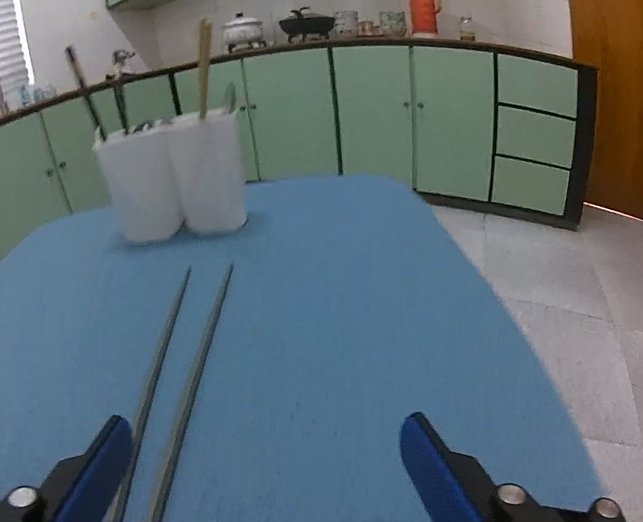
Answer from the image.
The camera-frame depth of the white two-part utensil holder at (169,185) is 1.2 ft.
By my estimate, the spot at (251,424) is 0.6 ft from the camera.
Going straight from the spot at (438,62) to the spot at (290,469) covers 5.6 ft.
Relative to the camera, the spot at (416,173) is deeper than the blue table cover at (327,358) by 5.0 ft.
